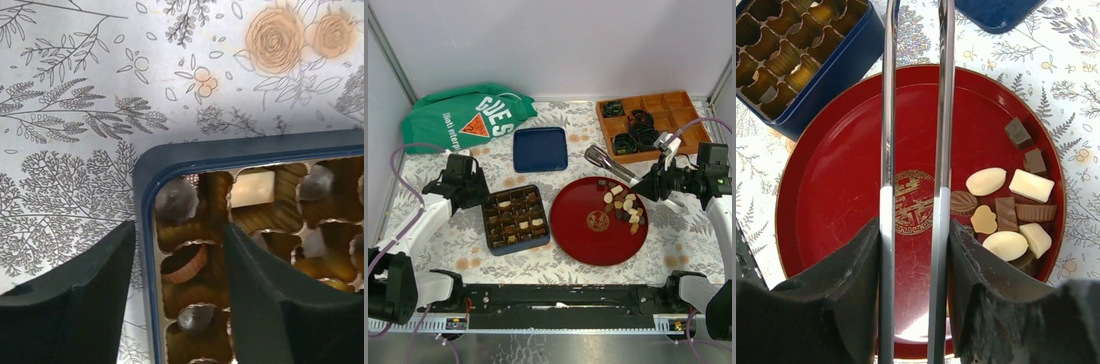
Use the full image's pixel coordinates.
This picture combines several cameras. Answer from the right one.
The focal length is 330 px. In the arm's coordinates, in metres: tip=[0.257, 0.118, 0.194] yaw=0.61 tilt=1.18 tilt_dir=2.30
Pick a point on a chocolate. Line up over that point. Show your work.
Chocolate: at (1009, 208)
Where the gripper would land: (914, 226)
Error right in the image ≈ 0.043 m
Error up in the image ≈ 0.043 m
Image right, in the arm's axes = (cos(yaw), sin(yaw)) = (cos(0.61), sin(0.61)) = (0.820, 0.573)
Image up, in the arm's axes = (-sin(yaw), cos(yaw)) = (-0.573, 0.820)
Move = error right · image right + error up · image up = 0.043 · (0.820, 0.573) + 0.043 · (-0.573, 0.820) = (0.011, 0.060) m
Goal = tip + move = (0.257, 0.118) + (0.011, 0.060) = (0.268, 0.178) m
Distance to move = √(0.011² + 0.060²) = 0.061 m
Already lined up (within 0.02 m)? 0.061 ≥ 0.02, so no
